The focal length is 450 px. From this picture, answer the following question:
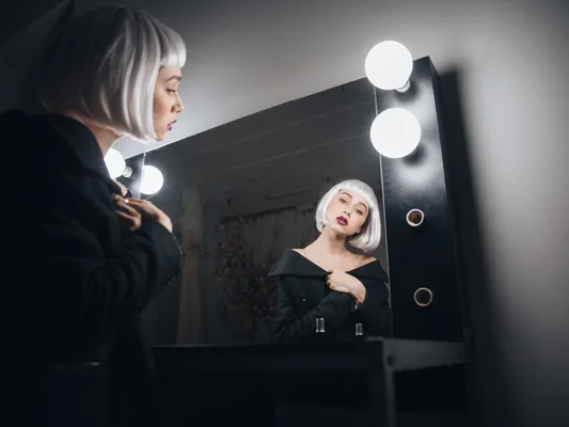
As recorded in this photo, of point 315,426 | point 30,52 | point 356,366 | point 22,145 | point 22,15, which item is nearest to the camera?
point 356,366

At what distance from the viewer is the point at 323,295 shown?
1.11 m

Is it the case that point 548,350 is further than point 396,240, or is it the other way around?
point 396,240

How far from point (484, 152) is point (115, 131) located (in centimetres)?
88

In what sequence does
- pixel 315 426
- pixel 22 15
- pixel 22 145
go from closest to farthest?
pixel 22 145 → pixel 315 426 → pixel 22 15

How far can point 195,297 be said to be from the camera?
1.24 metres

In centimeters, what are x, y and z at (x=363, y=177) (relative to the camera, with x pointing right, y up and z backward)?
(21, 9, -115)

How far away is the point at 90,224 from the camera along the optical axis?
87 cm

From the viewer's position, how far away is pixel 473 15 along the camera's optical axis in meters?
1.15

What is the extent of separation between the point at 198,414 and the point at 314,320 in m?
0.35

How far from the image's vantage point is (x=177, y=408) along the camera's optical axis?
1.01m

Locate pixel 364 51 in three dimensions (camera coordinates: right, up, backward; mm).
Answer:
(234, 472, -1297)

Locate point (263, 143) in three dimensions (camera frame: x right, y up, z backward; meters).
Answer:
(-0.06, 0.20, -1.31)

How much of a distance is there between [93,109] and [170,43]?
27 cm

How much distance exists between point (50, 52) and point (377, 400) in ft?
3.35

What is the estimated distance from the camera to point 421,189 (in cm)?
109

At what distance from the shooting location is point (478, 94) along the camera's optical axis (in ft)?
3.65

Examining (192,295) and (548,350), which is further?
(192,295)

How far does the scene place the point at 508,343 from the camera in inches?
37.6

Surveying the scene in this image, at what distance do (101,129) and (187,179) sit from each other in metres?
0.37

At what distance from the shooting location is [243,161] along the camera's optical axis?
131cm

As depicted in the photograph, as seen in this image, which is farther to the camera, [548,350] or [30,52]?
[30,52]

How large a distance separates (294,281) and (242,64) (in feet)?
2.58
